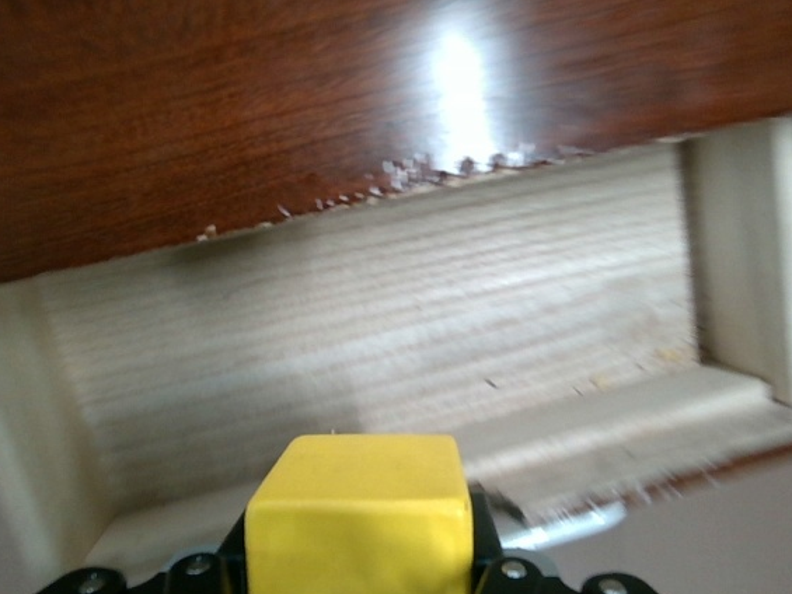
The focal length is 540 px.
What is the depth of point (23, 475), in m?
0.197
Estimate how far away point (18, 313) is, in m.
0.208
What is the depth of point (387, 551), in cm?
11.7
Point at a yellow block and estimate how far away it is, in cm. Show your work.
Location: (358, 521)
Endpoints: (246, 546), (471, 546)
Size in pixels = 471 - 246 = 225 px
True size ≈ 4.9 cm
Depth = focal length × true size / size in pixels = 540 × 4.9 / 225 = 11.8 cm
